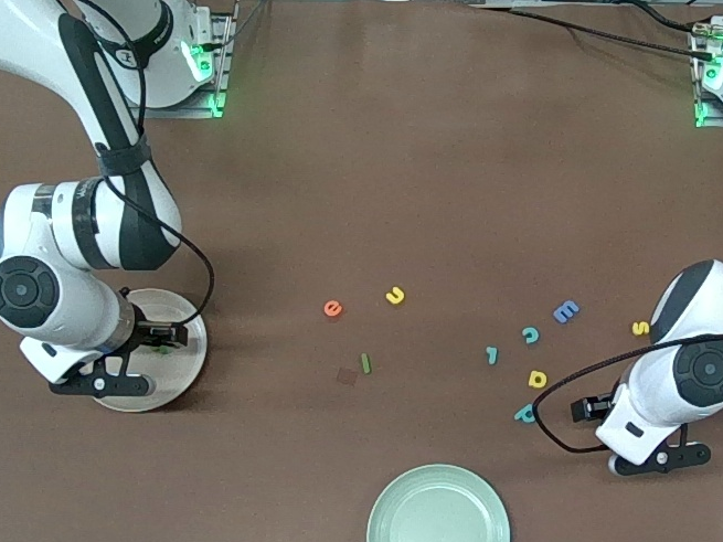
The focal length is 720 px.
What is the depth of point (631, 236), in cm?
119.1
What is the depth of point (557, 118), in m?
1.259
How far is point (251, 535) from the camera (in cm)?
103.2
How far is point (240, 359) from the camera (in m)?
1.113
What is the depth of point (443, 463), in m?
1.062
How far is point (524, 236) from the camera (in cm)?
118.7
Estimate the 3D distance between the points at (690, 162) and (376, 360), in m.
0.635
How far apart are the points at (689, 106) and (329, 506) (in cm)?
91.8
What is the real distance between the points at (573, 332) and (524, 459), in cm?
21.9
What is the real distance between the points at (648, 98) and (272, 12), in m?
0.711
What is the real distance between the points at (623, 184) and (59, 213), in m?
0.856
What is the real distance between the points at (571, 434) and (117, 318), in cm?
63.8
